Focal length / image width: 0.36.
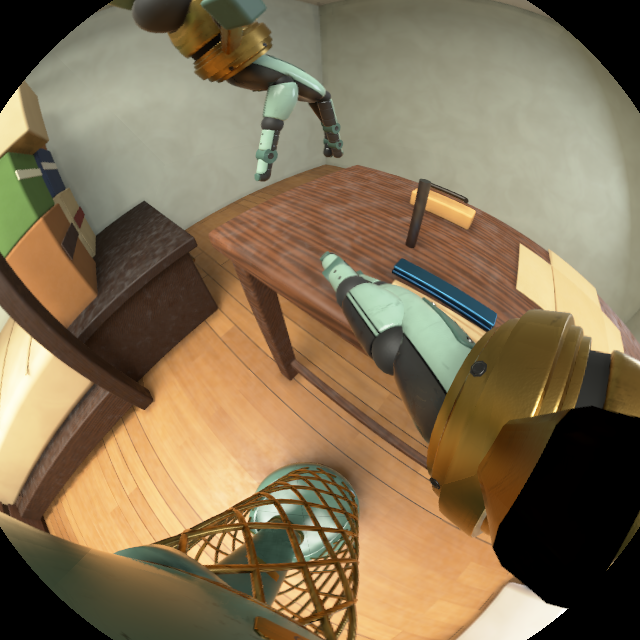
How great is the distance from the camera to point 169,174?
5.088ft

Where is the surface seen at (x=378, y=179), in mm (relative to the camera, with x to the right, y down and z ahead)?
(179, -431, 598)

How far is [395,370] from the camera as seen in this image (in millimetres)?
70

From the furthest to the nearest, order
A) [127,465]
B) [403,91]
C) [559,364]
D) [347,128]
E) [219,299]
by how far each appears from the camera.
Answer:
[347,128] > [403,91] > [219,299] > [127,465] > [559,364]

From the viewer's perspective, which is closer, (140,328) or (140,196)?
(140,328)

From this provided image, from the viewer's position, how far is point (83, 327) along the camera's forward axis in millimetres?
647

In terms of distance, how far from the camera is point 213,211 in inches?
86.59

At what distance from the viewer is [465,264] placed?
35.9cm

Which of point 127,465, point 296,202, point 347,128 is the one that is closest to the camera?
point 296,202

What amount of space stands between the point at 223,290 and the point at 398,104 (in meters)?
2.760

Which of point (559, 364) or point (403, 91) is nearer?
point (559, 364)

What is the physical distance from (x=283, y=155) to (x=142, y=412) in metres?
3.060

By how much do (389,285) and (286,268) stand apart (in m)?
0.275

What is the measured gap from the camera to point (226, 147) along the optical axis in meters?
1.812

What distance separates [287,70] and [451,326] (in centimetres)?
20.8

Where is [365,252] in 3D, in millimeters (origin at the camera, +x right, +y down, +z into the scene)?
(78, -116, 377)

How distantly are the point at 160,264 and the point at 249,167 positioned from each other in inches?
79.55

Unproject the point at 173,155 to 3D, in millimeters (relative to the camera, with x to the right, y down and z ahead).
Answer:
(-1380, -1549, 1456)

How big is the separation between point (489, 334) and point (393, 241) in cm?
39.0

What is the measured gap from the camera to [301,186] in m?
0.569

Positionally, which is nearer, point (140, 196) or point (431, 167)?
point (140, 196)

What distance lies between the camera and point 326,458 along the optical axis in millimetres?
858

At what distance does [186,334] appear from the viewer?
48.50 inches
